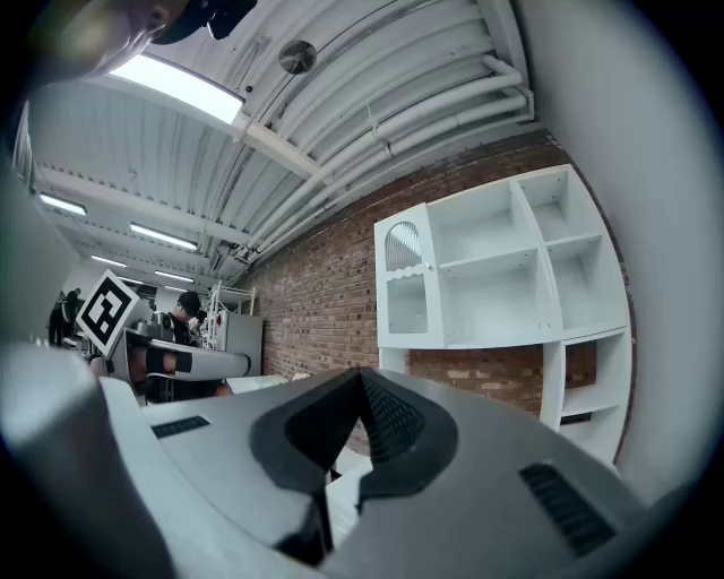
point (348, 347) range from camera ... 48.6 in
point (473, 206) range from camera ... 26.9 in
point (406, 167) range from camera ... 46.4 in
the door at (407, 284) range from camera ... 28.4 in
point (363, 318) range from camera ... 47.5 in
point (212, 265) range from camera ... 121.7 in
